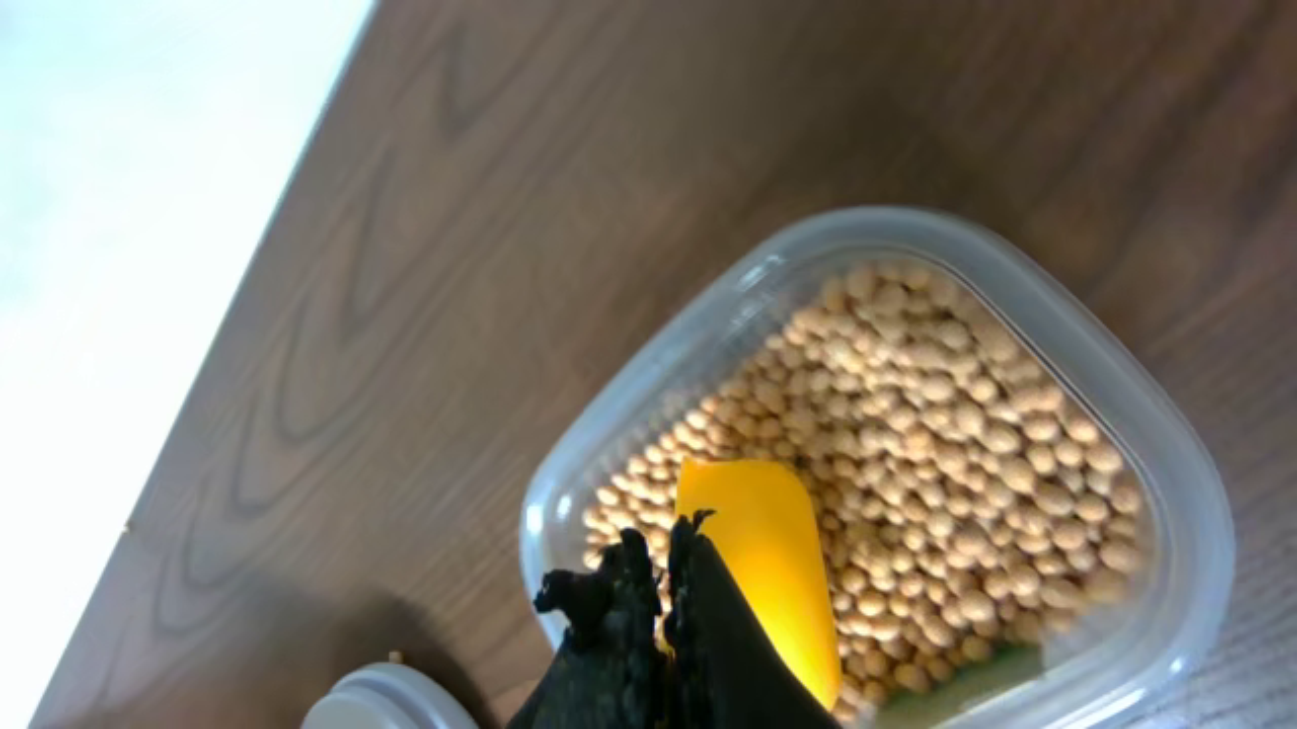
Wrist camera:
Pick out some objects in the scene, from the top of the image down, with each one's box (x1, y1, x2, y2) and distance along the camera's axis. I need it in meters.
clear plastic container: [521, 207, 1234, 727], 0.121 m
beige chickpea: [1062, 407, 1100, 443], 0.135 m
beige chickpea: [981, 423, 1021, 456], 0.143 m
beige chickpea: [1084, 439, 1123, 474], 0.132 m
beige chickpea: [1054, 439, 1084, 468], 0.137 m
beige chickpea: [1025, 443, 1058, 476], 0.139 m
beige chickpea: [999, 458, 1038, 494], 0.141 m
beige chickpea: [1111, 474, 1143, 514], 0.129 m
beige chickpea: [1034, 482, 1074, 516], 0.137 m
beige chickpea: [1074, 494, 1111, 524], 0.133 m
beige chickpea: [1052, 518, 1088, 551], 0.136 m
beige chickpea: [1098, 539, 1143, 575], 0.128 m
beige chickpea: [1082, 569, 1127, 603], 0.130 m
beige chickpea: [959, 589, 995, 622], 0.149 m
beige chickpea: [1042, 608, 1076, 634], 0.137 m
beige chickpea: [1009, 612, 1044, 644], 0.143 m
beige chickpea: [961, 636, 993, 662], 0.151 m

